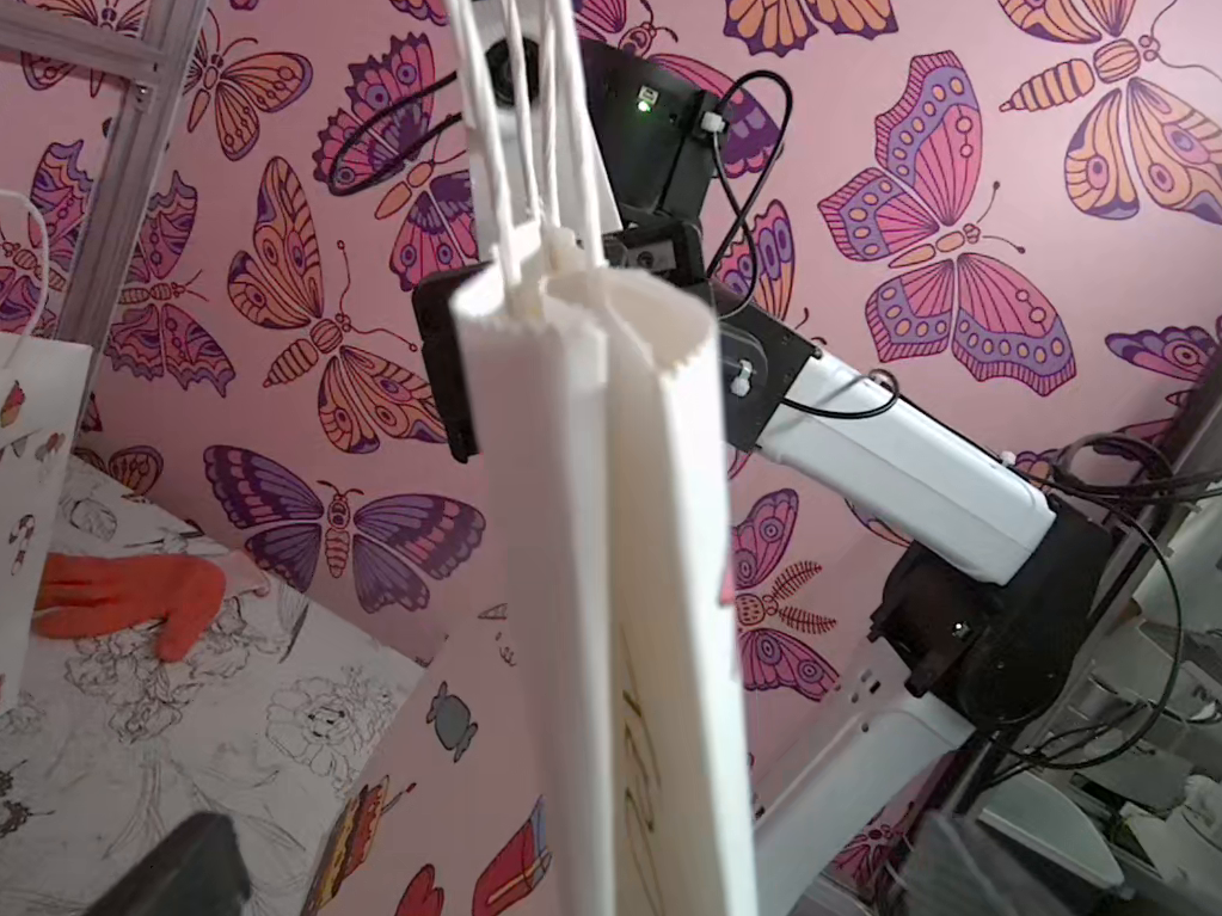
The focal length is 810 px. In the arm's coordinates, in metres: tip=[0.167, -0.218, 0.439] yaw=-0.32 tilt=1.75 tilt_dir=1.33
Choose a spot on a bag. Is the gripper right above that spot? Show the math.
Bag: pixel (669, 635)
Going straight down, the gripper lands: below the image
Gap right in the image: about -0.010 m
Gap up in the image: about -0.022 m (measured in the arm's xy plane; from this camera angle, the point appears above the landing spot)
Image right, in the arm's axes = (cos(yaw), sin(yaw)) = (cos(-0.32), sin(-0.32)) = (0.949, -0.315)
Image up, in the arm's axes = (-sin(yaw), cos(yaw)) = (0.315, 0.949)
Move = gap right * image right + gap up * image up = -0.010 * (0.949, -0.315) + (-0.022) * (0.315, 0.949) = (-0.016, -0.018) m
Goal = tip + move = (0.167, -0.218) + (-0.016, -0.018) = (0.151, -0.236) m
Distance to move = sqrt((-0.016)^2 + (-0.018)^2) = 0.024 m
Lined up (within 0.02 m)? 0.024 >= 0.02, so no
